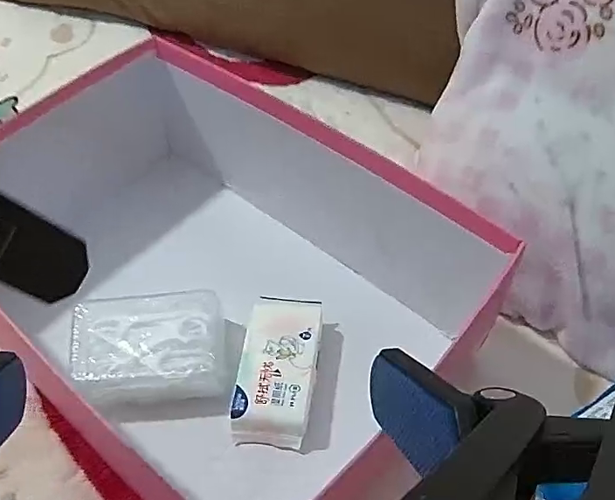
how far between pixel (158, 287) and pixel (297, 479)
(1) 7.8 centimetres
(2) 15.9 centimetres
(2)
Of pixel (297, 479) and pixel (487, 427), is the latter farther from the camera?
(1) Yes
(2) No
(2)
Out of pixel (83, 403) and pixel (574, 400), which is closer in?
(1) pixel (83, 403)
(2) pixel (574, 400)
(1)
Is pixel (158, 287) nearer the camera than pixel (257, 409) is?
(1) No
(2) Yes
(1)
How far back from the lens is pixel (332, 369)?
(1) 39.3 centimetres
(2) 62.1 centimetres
(1)
